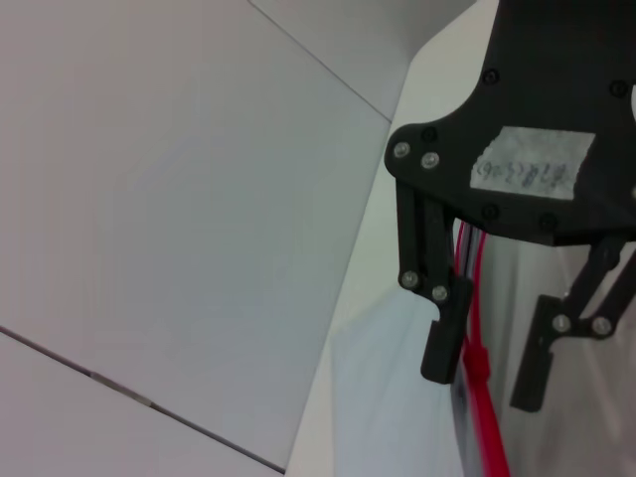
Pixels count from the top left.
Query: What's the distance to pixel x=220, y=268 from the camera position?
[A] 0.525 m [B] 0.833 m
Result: [A]
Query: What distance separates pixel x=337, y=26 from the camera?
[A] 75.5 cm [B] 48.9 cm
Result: [A]
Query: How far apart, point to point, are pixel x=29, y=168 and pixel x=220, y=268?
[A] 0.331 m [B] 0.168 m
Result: [B]
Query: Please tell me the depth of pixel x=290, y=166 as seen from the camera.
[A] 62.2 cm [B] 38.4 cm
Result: [A]
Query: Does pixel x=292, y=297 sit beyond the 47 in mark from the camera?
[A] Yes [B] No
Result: [B]
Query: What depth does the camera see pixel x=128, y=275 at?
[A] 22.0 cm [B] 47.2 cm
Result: [B]
